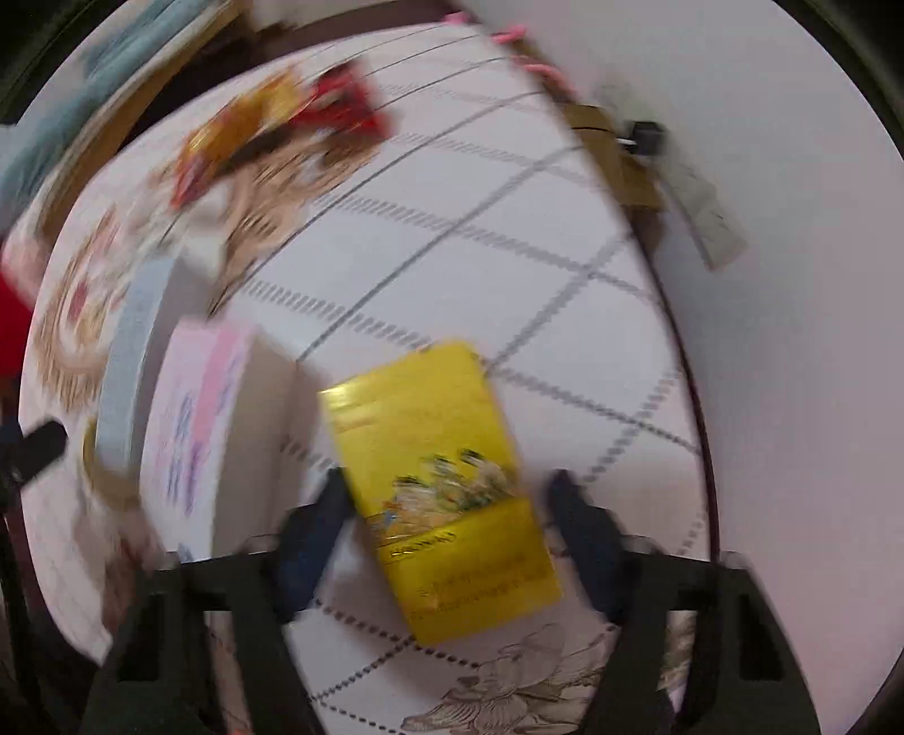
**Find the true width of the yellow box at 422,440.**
5.3 centimeters.

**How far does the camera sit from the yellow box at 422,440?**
11.3 centimeters.

